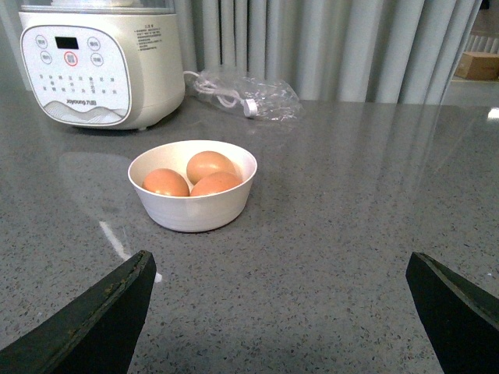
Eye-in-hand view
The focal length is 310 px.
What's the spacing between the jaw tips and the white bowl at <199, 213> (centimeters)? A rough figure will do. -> My estimate: 16 centimeters.
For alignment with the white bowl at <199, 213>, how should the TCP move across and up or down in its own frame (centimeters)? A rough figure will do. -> Shift 5 centimeters to the left and 8 centimeters down.
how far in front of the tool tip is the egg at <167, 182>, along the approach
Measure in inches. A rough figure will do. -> 7 inches more.
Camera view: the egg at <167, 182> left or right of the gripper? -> Going by the photo, left.
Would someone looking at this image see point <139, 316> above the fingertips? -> No.
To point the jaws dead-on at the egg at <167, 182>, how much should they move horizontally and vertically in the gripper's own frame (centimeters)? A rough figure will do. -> To line the gripper up with the egg at <167, 182> in its own frame, it should move 8 centimeters to the left and 6 centimeters down.
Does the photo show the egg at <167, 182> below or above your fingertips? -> In the photo, the egg at <167, 182> is above the fingertips.
